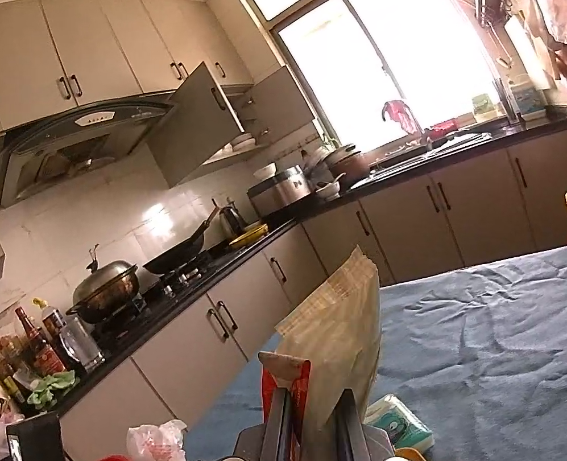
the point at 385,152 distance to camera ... 2.10 m
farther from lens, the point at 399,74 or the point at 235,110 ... the point at 235,110
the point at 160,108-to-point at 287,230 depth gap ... 0.30 m
